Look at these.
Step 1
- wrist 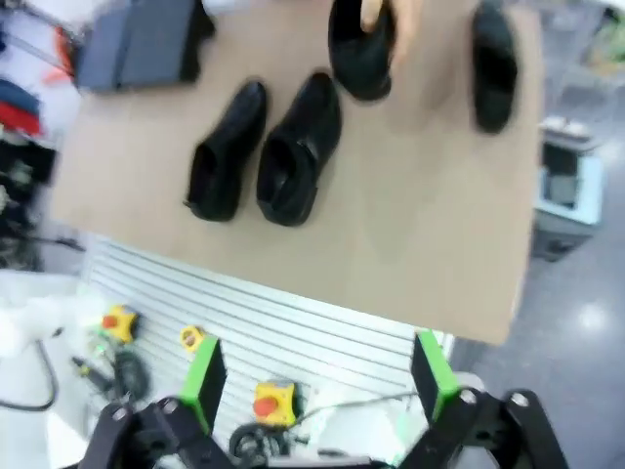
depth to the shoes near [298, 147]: 50.3 cm
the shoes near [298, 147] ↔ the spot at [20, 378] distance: 169.7 cm
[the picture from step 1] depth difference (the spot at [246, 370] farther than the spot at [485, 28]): 30.9 cm
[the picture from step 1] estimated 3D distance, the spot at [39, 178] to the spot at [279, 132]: 182.1 cm
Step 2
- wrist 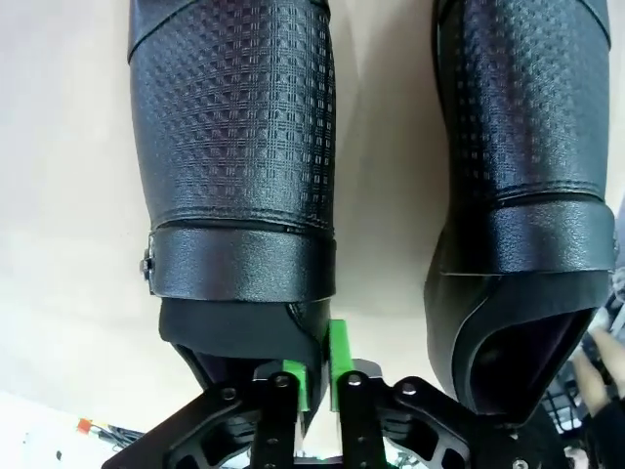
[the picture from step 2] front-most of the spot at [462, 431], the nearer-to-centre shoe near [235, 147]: the spot at [462, 431]
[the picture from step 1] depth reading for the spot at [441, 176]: 51.2 cm
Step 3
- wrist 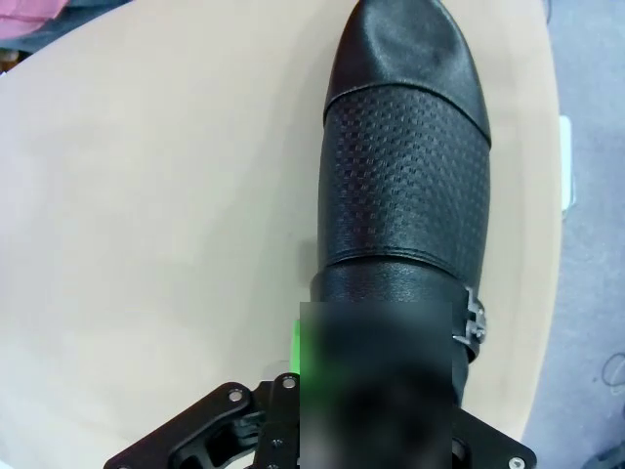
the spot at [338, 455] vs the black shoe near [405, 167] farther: the black shoe near [405, 167]
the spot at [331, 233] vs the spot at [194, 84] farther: the spot at [194, 84]
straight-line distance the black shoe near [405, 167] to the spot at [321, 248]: 4.6 cm
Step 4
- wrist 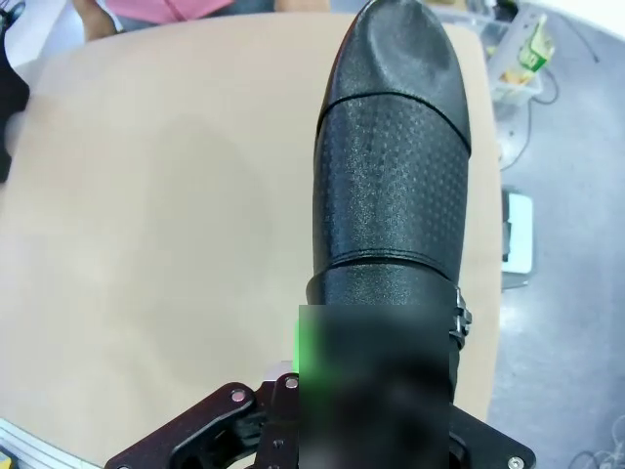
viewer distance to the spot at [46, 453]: 35.4 cm
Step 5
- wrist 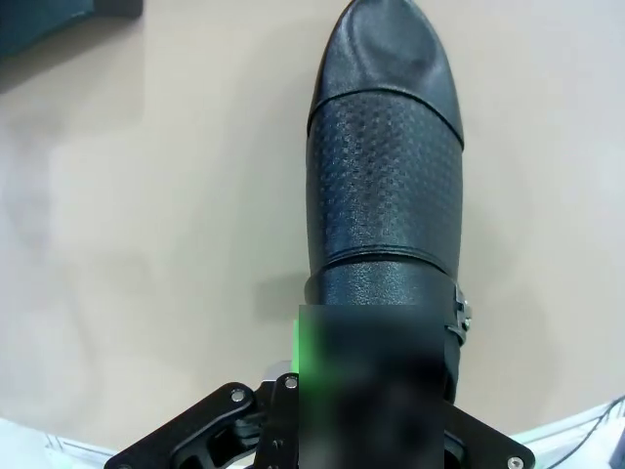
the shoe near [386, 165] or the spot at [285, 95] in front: the shoe near [386, 165]
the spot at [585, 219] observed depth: 20.8 cm
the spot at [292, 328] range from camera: 23.6 cm
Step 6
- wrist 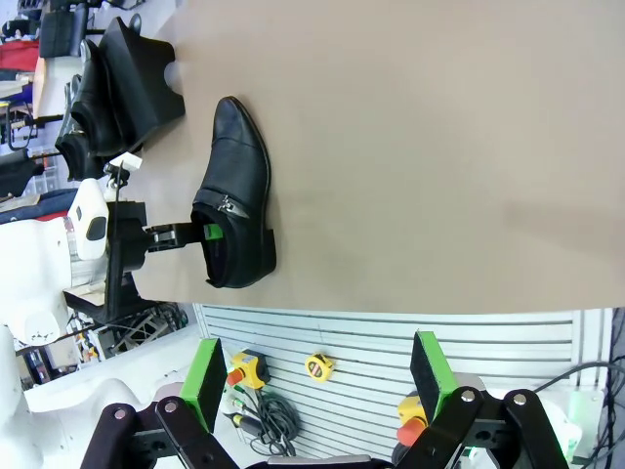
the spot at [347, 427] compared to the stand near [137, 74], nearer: the stand near [137, 74]
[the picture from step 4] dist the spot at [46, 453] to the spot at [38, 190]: 39.4 cm
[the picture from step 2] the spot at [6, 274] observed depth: 24.9 cm
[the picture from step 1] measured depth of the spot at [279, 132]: 50.5 cm
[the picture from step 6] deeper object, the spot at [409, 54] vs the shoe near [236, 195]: the shoe near [236, 195]
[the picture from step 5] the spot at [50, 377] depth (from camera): 26.3 cm
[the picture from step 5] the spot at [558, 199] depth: 20.7 cm
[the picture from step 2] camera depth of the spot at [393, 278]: 21.9 cm
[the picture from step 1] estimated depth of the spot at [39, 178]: 155.0 cm
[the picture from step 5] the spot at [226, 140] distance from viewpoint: 21.3 cm
